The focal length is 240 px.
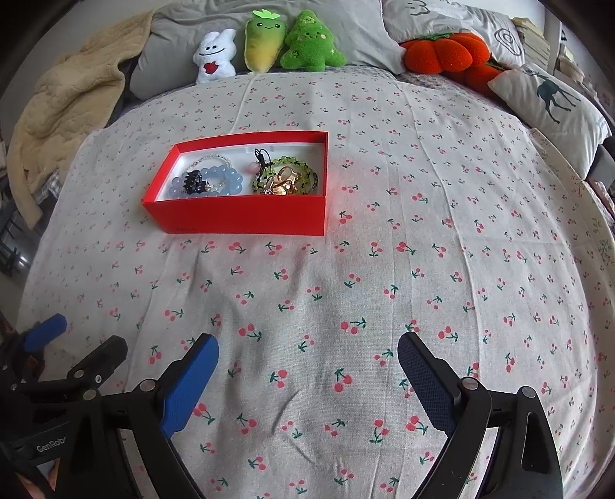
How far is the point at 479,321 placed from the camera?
16.3 centimetres

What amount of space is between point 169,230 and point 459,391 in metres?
0.274

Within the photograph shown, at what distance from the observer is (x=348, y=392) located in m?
0.148

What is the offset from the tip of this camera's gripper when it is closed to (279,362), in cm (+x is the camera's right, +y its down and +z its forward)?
(-2.3, 3.1, 3.4)

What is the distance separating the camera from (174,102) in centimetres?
34.4

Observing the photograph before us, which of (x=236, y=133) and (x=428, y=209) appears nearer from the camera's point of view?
(x=428, y=209)

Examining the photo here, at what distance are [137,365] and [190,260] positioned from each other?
113mm

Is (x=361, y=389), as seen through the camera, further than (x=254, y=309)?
No

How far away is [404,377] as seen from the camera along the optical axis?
0.151 m

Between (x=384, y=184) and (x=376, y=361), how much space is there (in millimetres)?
189

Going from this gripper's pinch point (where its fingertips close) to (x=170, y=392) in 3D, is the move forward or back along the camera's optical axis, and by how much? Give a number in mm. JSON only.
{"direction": "back", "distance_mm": 67}

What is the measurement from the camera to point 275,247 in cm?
21.6

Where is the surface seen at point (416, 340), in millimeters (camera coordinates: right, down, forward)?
(48, 31, 95)

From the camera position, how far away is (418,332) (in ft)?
0.541

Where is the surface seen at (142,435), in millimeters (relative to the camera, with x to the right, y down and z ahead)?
(-46, 46, 41)

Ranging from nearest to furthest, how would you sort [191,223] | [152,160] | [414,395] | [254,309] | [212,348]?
[212,348]
[414,395]
[254,309]
[191,223]
[152,160]

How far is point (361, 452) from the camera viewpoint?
0.395ft

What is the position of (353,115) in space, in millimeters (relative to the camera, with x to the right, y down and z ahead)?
(70, -246, 315)

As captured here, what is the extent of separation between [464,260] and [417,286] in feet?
0.207

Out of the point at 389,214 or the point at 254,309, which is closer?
the point at 254,309

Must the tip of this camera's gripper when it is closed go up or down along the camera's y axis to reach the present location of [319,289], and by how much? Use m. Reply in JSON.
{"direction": "up", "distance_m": 0.021}

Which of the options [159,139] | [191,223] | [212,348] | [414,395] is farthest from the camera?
[159,139]

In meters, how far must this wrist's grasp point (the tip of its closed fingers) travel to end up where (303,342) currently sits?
0.045

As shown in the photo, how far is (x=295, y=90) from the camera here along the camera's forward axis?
328 mm

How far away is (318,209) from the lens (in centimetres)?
18.6

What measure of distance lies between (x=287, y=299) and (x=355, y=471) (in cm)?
14.1

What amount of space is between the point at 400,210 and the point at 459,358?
6.17 inches
